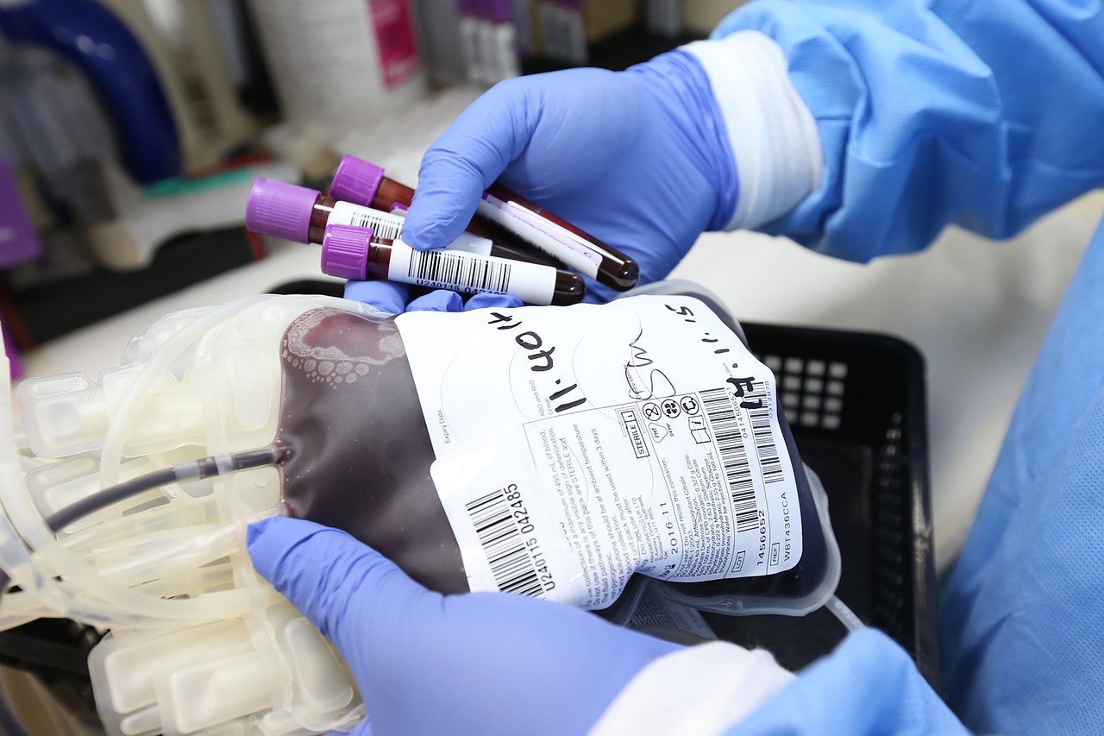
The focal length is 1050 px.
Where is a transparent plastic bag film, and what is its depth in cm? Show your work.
Position in the image: (477, 491)
Endpoints: (283, 398), (831, 544)
Span in pixels = sqrt((831 - 283)^2 + (544 - 398)^2) = 567 px
Actual span: about 16.4 cm
Distance = focal length * actual span / span in pixels = 1050 * 16.4 / 567 = 30.4 cm
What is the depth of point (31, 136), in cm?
54.6
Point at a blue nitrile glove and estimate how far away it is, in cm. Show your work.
Position in the image: (587, 160)
Endpoints: (418, 177), (730, 147)
Span in pixels = sqrt((730 - 418)^2 + (177 - 147)^2) = 313 px
Actual span: about 12.1 cm
Distance = focal length * actual span / span in pixels = 1050 * 12.1 / 313 = 40.6 cm
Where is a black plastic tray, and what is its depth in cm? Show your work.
Position in the image: (860, 488)
Endpoints: (847, 333), (937, 688)
Span in pixels = sqrt((937 - 847)^2 + (688 - 333)^2) = 366 px
Actual span: about 16.2 cm
Distance = focal length * actual span / span in pixels = 1050 * 16.2 / 366 = 46.5 cm
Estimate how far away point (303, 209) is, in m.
0.359
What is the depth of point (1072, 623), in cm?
32.3
